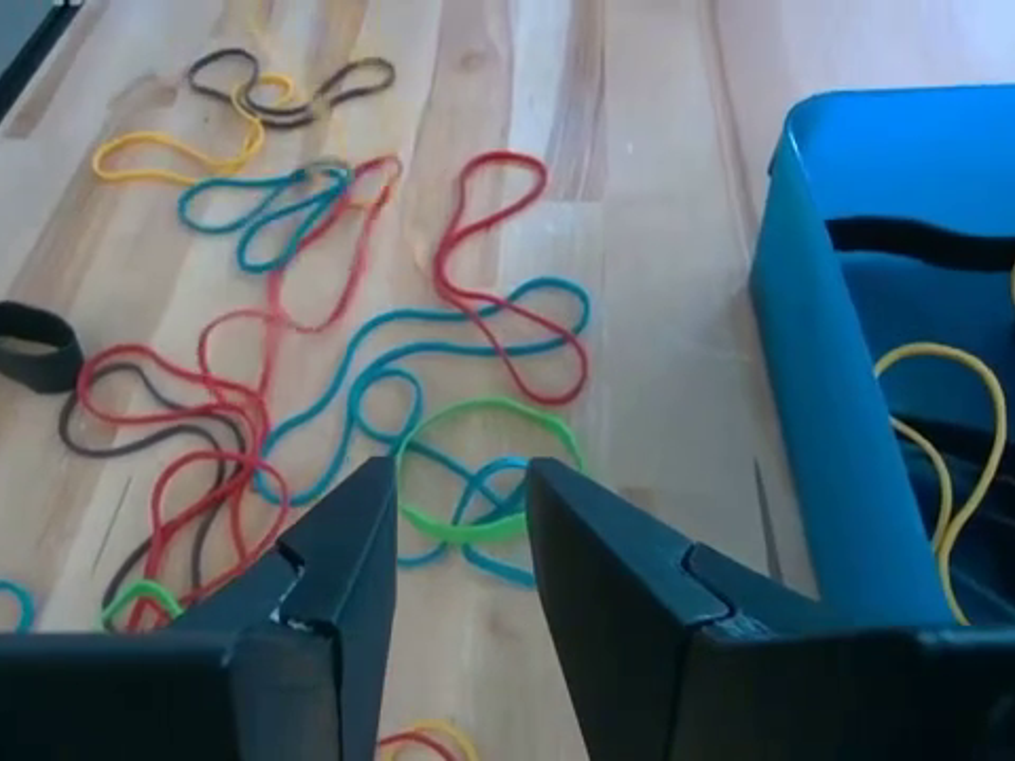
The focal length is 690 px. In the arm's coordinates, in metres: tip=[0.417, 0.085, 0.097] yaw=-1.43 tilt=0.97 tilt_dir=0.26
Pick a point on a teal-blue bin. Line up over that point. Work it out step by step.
Teal-blue bin: pixel (961, 157)
Going straight down, the gripper lands at: (509, 652)
Gap right in the image ≈ 0.158 m
Gap up in the image ≈ 0.139 m
Image right, in the arm's axes = (cos(yaw), sin(yaw)) = (cos(-1.43), sin(-1.43)) = (0.140, -0.990)
Image up, in the arm's axes = (-sin(yaw), cos(yaw)) = (0.990, 0.140)
Move = gap right · image right + gap up · image up = 0.158 · (0.140, -0.990) + 0.139 · (0.990, 0.140) = (0.160, -0.137) m
Target = tip + move = (0.417, 0.085) + (0.160, -0.137) = (0.577, -0.052) m
Length of the move = √(0.160² + (-0.137)²) = 0.211 m
Lined up to begin with (within 0.02 m)? 0.211 ≥ 0.02, so no
